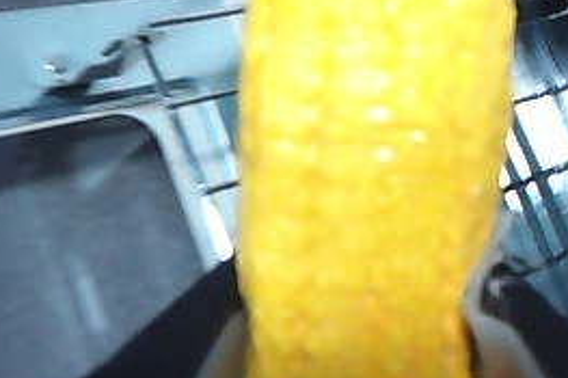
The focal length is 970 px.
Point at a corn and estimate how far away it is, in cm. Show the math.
Position in the image: (381, 5)
Endpoints: (243, 184), (497, 196)
Span in the image = sqrt((497 - 243)^2 + (196 - 184)^2) = 254 px
True span ≈ 2.9 cm
Depth = focal length * true span / span in the image = 970 * 2.9 / 254 = 11.1 cm
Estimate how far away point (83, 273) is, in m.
0.280
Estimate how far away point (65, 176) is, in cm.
28.9
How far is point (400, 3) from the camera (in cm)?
10.5
